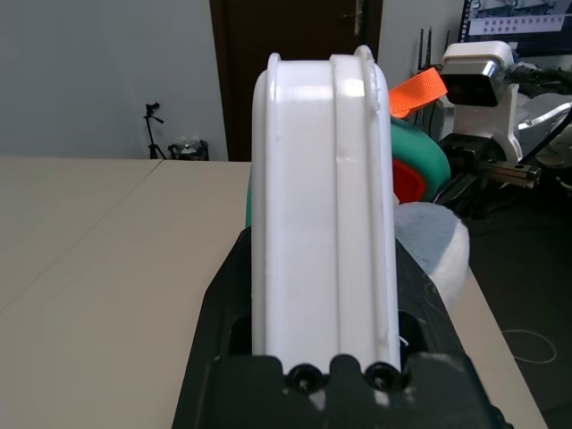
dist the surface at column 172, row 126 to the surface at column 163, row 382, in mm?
2382 mm
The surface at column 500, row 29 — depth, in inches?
68.8 in
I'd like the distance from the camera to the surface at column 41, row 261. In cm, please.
47.5 cm
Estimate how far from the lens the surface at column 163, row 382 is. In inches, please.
12.7 in
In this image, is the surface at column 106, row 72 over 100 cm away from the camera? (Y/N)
Y
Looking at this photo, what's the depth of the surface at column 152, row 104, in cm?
237.4 cm
